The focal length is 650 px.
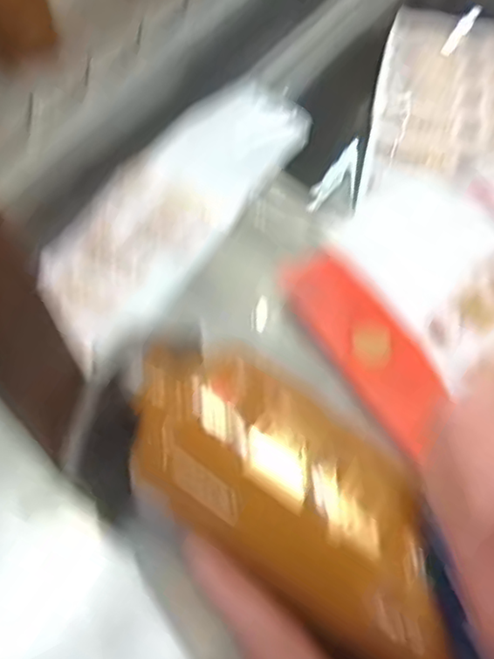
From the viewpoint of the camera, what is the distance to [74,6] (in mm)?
625

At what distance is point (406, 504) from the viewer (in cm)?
25.5

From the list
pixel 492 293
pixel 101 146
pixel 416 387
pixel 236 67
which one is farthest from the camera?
pixel 236 67

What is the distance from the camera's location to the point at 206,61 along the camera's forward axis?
63.4cm

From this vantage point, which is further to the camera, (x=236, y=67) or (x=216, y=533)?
(x=236, y=67)

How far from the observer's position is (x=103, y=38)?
64.6cm

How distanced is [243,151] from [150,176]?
0.083 metres

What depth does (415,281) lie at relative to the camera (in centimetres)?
50.3

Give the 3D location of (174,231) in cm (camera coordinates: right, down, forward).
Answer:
(-5.8, -7.9, 52.2)

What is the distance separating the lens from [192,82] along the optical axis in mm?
635

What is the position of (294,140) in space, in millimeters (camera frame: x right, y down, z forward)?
(42, -165, 563)

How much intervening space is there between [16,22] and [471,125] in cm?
42.3

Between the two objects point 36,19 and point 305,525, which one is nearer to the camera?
point 305,525

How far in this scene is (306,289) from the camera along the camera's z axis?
0.430 meters

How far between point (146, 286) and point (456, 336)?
0.233 metres

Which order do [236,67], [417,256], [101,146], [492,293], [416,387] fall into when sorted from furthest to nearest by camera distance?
[236,67]
[101,146]
[417,256]
[492,293]
[416,387]

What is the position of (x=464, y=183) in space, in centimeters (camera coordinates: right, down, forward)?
(18.7, -12.5, 55.1)

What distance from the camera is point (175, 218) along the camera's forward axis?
1.721 feet

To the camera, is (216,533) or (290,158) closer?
(216,533)

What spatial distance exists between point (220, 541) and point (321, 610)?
0.156 feet

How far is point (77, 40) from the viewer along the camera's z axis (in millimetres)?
630

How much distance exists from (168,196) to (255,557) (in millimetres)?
343

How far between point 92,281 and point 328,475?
295 millimetres
